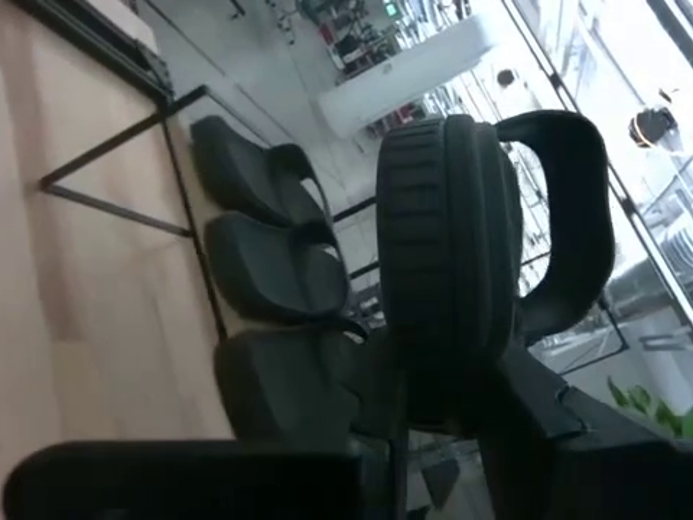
### does the surface at (415, 80) exceed 320 cm in distance from the camera
Yes.

### does the surface at (104, 363) exceed 86 cm in distance from the camera
No.

### does the surface at (106, 275) exceed 80 cm in distance from the camera
No.

### does the surface at (426, 236) exceed 20 cm in distance from the camera
No.

### does the surface at (16, 192) exceed 20 cm in distance from the camera
Yes.

### does the surface at (41, 208) exceed 20 cm in distance from the camera
Yes.

### The surface at (207, 176) — depth, in cm?
Looking through the camera, the surface at (207, 176) is about 38.7 cm away.

